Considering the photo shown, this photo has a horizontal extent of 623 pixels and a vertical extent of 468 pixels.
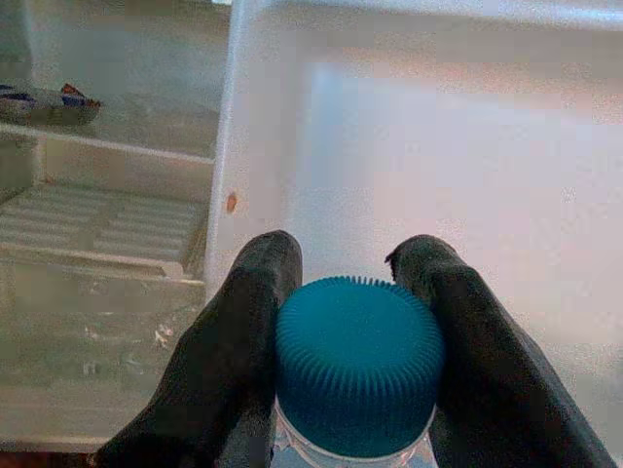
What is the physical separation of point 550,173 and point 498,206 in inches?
1.31

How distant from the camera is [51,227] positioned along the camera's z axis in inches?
21.53

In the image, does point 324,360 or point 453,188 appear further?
point 453,188

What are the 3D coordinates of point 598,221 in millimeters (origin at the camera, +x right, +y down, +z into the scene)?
(162, -6, 217)

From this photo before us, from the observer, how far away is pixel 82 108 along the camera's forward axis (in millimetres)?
508

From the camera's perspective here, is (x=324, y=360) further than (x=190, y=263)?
No

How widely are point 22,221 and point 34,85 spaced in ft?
0.781

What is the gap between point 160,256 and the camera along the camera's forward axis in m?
0.530

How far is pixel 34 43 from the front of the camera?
612 mm

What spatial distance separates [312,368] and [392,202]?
224mm

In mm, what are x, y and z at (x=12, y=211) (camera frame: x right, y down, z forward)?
(-435, -32, 567)

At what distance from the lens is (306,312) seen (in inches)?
2.77

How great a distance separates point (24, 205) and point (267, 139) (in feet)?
1.712

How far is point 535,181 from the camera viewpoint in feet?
0.744

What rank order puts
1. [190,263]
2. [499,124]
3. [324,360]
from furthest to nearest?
[190,263], [499,124], [324,360]

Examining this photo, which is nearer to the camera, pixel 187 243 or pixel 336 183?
pixel 336 183

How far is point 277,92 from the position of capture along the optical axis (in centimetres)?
25.5

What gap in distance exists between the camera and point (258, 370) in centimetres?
5.8

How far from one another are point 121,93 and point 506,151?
611 mm

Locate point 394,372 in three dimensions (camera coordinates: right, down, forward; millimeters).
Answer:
(13, 22, 61)

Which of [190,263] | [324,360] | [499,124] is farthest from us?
[190,263]

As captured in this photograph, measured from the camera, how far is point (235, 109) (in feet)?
0.789

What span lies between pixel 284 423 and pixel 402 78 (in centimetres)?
22.8
